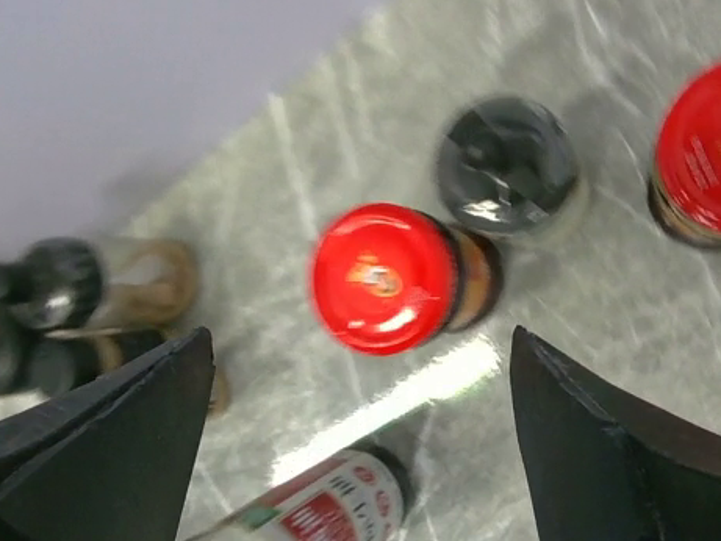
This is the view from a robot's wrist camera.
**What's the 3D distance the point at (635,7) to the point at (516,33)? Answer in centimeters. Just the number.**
6.8

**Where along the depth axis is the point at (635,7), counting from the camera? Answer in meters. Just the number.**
0.347

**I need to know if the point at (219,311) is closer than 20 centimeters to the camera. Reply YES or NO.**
NO

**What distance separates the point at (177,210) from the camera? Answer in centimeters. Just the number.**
47.9

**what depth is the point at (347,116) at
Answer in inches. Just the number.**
16.6

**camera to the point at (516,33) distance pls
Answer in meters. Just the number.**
0.375

